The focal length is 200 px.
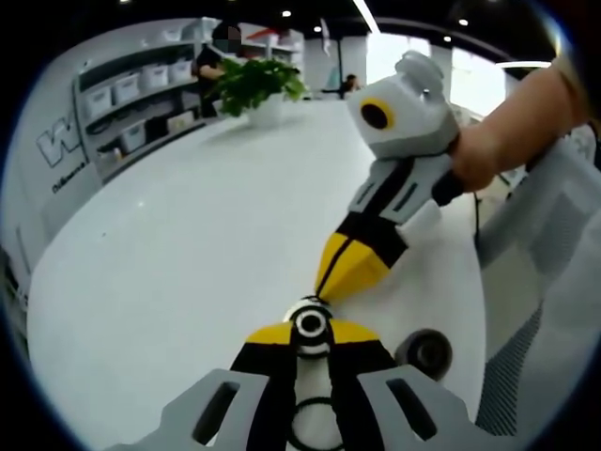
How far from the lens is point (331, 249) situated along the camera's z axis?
14.5cm

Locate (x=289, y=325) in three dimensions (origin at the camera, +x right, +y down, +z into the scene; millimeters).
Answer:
(-10, 51, 99)

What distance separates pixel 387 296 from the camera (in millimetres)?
153

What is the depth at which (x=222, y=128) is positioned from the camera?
2.661 feet

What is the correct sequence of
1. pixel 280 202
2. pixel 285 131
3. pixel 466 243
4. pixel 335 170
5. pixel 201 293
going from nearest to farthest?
pixel 201 293 < pixel 466 243 < pixel 280 202 < pixel 335 170 < pixel 285 131

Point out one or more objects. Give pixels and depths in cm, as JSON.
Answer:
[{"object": "small round silver metal wheel", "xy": [311, 322], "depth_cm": 11.7}]

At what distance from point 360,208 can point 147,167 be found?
0.762 metres

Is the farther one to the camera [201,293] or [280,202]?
[280,202]

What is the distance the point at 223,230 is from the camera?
229mm

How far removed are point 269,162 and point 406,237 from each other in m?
0.339

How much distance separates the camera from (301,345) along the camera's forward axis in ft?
0.351

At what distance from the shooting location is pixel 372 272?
119 mm

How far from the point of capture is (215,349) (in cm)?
12.4

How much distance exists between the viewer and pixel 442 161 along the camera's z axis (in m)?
0.106

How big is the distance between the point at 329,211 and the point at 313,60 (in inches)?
207.59

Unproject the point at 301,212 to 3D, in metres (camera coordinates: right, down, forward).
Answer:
(-0.008, -0.023, 0.246)

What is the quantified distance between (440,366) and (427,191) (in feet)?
0.375

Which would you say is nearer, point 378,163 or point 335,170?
point 378,163
